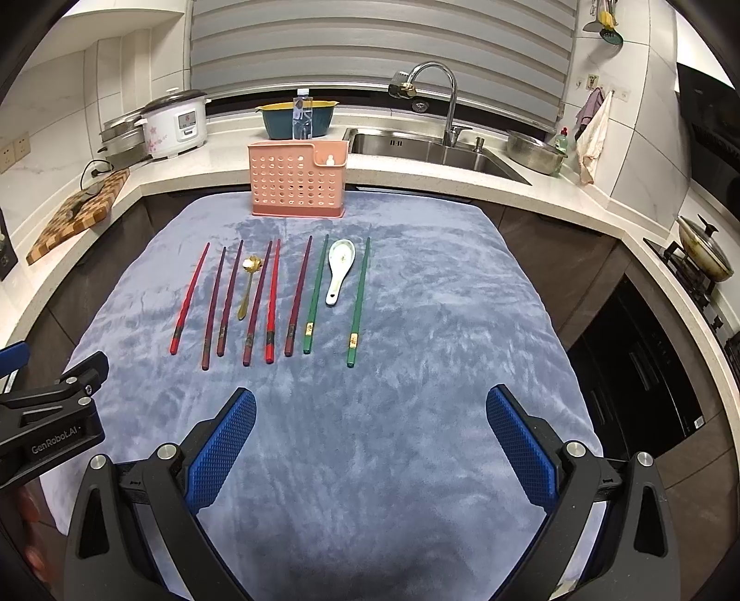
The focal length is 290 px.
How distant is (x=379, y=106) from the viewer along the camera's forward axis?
1.002m

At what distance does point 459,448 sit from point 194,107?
44.27 inches

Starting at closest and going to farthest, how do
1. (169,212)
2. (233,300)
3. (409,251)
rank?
(233,300), (409,251), (169,212)

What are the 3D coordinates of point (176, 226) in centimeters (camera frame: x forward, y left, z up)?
(48.3, 41.1, 17.7)

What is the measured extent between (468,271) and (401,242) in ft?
0.382

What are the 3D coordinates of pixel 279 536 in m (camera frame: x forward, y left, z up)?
(0.168, 0.074, -0.181)

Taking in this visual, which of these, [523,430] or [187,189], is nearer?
[523,430]

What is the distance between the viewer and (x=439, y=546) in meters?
0.171

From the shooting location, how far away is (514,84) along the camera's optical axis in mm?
837

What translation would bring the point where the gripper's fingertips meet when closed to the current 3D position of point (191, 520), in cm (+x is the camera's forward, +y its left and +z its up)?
(-8.7, 4.2, -1.2)

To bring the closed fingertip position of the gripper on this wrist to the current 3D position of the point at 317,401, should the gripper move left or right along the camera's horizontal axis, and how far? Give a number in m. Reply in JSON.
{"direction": "left", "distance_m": 0.053}

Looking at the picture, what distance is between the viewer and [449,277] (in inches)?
15.82

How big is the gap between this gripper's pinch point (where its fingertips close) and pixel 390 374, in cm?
16.2

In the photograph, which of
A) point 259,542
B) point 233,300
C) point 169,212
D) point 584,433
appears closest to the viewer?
point 259,542

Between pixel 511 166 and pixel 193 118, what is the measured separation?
112.2 centimetres

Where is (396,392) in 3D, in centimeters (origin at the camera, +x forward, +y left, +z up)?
(27.4, -2.4, -8.0)

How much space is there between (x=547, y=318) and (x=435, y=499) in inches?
11.93

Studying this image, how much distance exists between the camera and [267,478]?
0.664ft

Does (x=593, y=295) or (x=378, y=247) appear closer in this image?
(x=378, y=247)

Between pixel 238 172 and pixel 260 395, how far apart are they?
0.564 metres

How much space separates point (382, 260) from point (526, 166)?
90.0 cm

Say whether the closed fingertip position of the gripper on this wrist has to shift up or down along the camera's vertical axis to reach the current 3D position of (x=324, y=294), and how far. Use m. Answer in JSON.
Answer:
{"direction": "up", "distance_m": 0.057}

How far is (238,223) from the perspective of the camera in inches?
19.20

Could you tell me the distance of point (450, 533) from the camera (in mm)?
180

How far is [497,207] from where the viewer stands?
66.9 cm

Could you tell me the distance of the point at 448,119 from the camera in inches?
34.18

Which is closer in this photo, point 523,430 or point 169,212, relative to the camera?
point 523,430
